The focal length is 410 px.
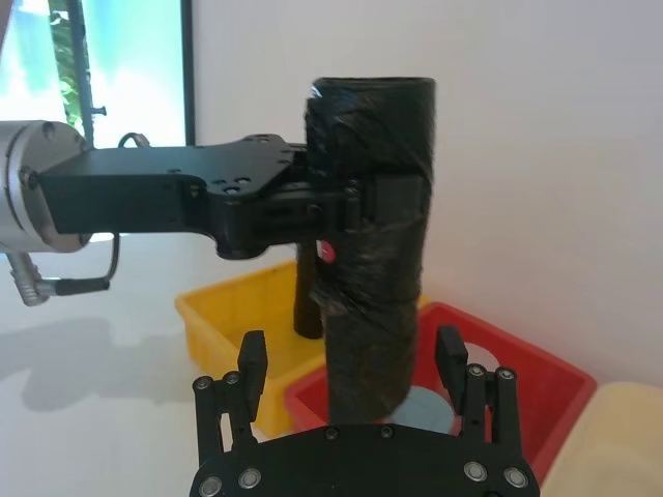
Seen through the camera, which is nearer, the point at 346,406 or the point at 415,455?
the point at 415,455

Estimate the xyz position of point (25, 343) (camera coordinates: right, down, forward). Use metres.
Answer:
(-0.344, 0.107, 0.455)

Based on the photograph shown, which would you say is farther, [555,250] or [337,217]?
[555,250]

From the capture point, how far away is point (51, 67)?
2018 mm

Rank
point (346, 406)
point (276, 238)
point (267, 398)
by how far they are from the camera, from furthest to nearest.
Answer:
point (267, 398)
point (346, 406)
point (276, 238)

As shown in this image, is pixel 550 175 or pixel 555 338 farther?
pixel 555 338

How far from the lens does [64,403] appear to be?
1.261ft

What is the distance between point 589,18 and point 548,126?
9.9cm

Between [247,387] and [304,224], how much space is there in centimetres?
6.2

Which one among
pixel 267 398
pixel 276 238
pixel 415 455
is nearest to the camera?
pixel 415 455

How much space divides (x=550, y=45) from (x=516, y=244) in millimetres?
208

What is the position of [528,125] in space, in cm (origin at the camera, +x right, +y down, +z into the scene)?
(20.8, -12.9, 42.9)

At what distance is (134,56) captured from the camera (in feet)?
3.80

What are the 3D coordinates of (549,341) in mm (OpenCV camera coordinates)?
(249, 107, 464)

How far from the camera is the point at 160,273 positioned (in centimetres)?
62.3

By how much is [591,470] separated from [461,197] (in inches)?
12.04

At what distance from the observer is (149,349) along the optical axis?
1.522 feet

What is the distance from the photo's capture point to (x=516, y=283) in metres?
0.48

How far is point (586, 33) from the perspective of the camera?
37.8 centimetres

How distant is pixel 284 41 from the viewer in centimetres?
66.0

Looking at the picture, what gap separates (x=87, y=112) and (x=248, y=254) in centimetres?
156.0

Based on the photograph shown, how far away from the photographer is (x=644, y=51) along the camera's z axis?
352 millimetres

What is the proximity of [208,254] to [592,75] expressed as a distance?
1.902ft
